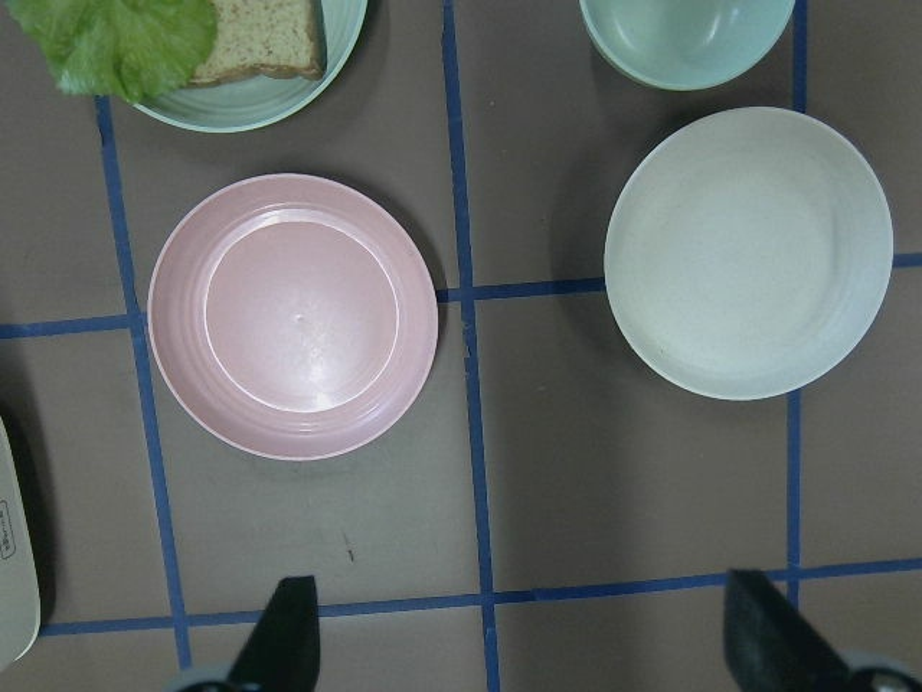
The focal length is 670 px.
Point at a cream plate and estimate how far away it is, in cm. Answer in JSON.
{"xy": [749, 251], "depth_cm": 48.2}
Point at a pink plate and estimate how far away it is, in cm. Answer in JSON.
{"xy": [293, 313], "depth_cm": 49.1}
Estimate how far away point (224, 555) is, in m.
0.52
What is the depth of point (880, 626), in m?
0.54
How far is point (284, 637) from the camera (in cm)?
12.2
